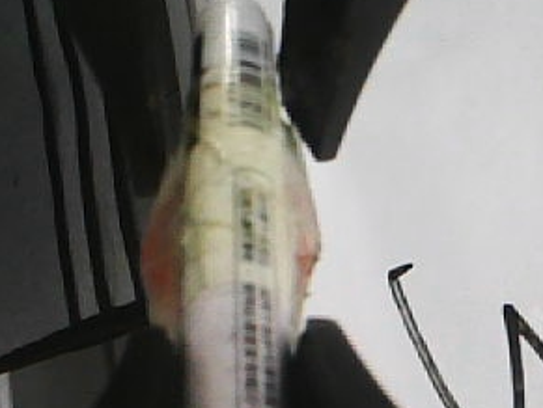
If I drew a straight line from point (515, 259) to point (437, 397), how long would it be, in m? 0.051 meters.
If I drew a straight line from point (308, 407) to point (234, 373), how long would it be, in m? 0.014 meters.
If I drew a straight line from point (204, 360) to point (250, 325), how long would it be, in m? 0.008 meters.
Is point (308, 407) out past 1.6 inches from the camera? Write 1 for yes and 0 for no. 1
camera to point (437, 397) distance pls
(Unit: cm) 30.0 centimeters.
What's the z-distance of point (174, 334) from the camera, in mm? 116 millimeters.
